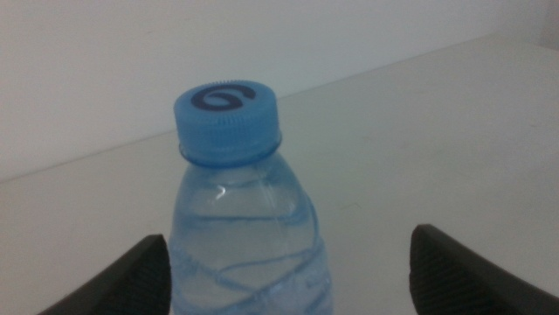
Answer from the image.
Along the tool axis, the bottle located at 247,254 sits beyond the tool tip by 13.9 cm.
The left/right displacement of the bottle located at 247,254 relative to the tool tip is 2.8 cm left.
